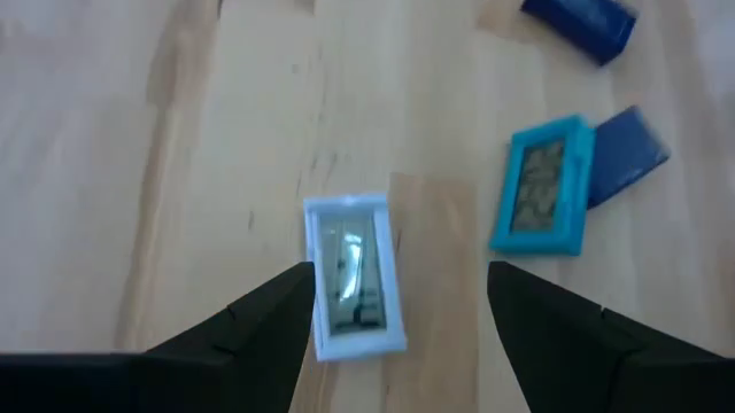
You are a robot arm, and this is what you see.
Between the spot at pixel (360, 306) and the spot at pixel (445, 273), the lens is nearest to the spot at pixel (360, 306).
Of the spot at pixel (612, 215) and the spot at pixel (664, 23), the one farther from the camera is the spot at pixel (664, 23).
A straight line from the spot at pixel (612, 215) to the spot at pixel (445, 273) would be ten centimetres long.
